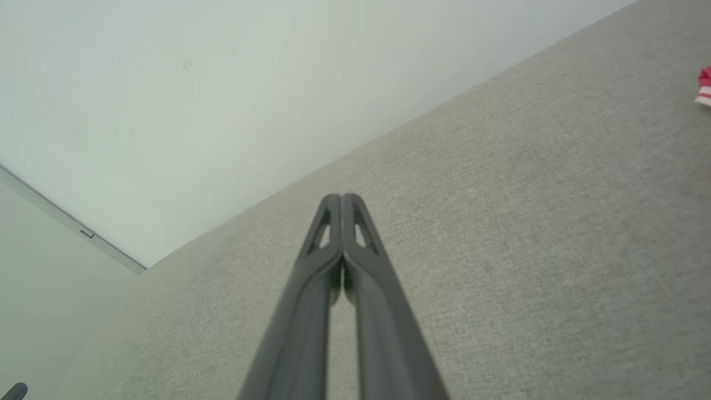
Given the point at (165, 33) and the point at (615, 294), return the one closer to the camera. -> the point at (615, 294)
Given the point at (681, 344) and the point at (23, 222), return the one closer to the camera. -> the point at (681, 344)
Given the point at (381, 95) and the point at (538, 327), return the one closer to the camera. -> the point at (538, 327)
I'd like the distance from the camera to the point at (505, 399). Report lengths in cm. -> 18.1 cm
In the actual world, the point at (615, 294) is how far from the point at (538, 327)? Report lengths in cm. -> 4.3 cm
